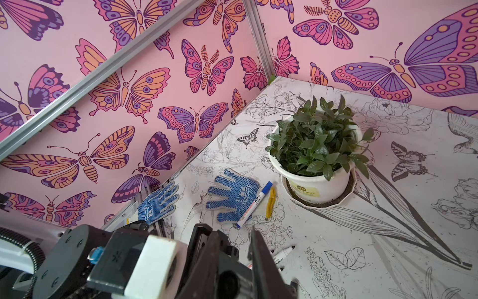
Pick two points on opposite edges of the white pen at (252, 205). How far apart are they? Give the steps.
True size ≈ 13.3 cm
Edge pixels: (238, 225), (271, 182)
Apparent size = √((271 - 238)² + (225 - 182)²) = 54 px
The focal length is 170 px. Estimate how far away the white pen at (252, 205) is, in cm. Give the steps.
Distance = focal length × true size / apparent size = 170 × 13.3 / 54 = 41.9 cm
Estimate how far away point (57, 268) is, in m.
0.14
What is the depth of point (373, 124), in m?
0.44
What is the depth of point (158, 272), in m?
0.10
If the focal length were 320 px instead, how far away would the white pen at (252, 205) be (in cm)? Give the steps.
Distance = focal length × true size / apparent size = 320 × 13.3 / 54 = 78.8 cm
